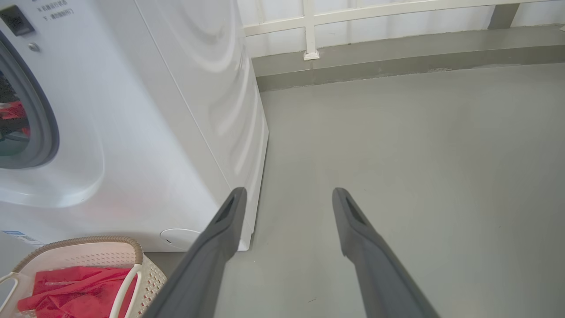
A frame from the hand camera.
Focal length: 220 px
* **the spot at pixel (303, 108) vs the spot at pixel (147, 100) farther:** spot at pixel (303, 108)
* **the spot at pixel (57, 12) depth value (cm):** 15.0
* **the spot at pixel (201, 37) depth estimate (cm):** 30.1
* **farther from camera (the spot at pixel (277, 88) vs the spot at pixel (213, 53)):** spot at pixel (277, 88)
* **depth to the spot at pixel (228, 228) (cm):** 7.7
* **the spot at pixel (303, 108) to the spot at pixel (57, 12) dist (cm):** 73.0
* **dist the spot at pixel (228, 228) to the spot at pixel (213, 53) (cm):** 33.4
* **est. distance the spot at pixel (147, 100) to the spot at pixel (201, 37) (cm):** 15.2
